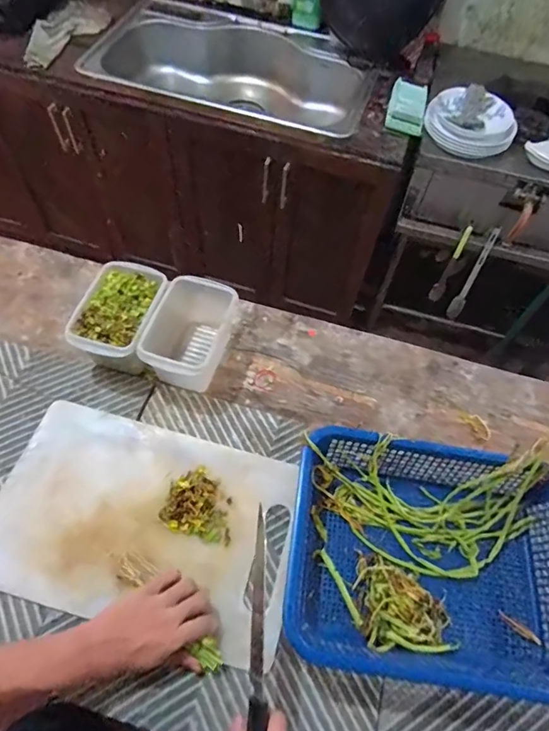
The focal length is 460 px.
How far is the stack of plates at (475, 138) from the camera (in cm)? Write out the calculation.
Opposite edges: (423, 124), (517, 124)
Actual size ≈ 24.0 cm
Size in the image = 517 - 423 = 94 px
Distance = focal length · actual size / size in the image = 460 · 24.0 / 94 = 117.4 cm
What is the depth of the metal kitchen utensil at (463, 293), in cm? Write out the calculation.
Opposite edges: (500, 228), (449, 318)
Actual size ≈ 29.0 cm
Size in the image = √((500 - 449)² + (318 - 228)²) = 103 px
Distance = focal length · actual size / size in the image = 460 · 29.0 / 103 = 129.5 cm
